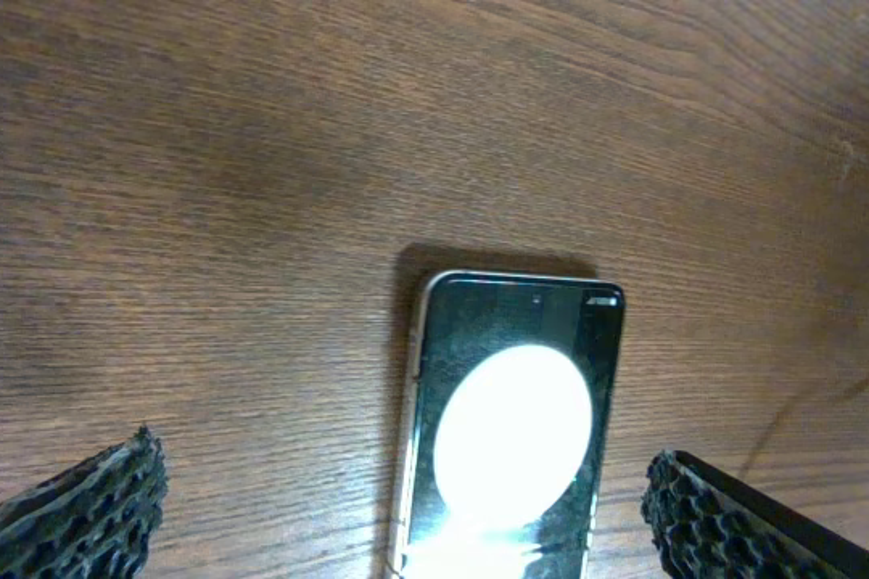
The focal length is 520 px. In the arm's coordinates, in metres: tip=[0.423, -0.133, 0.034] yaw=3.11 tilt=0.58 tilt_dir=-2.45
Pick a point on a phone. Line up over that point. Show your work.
Phone: pixel (514, 353)
Where the gripper would land: (337, 407)
Offset right in the picture ≈ 0.050 m
Offset up in the picture ≈ 0.012 m
Picture right, in the arm's axes = (cos(yaw), sin(yaw)) = (cos(3.11), sin(3.11)) = (-1.000, 0.032)
Picture up, in the arm's axes = (-sin(yaw), cos(yaw)) = (-0.032, -1.000)
Move = offset right * picture right + offset up * picture up = 0.050 * (-1.000, 0.032) + 0.012 * (-0.032, -1.000) = (-0.050, -0.010) m
Target = tip + move = (0.423, -0.133) + (-0.050, -0.010) = (0.373, -0.143) m
Distance to move = sqrt((-0.050)^2 + (-0.010)^2) = 0.051 m
Already lined up (within 0.02 m)? 0.051 >= 0.02, so no
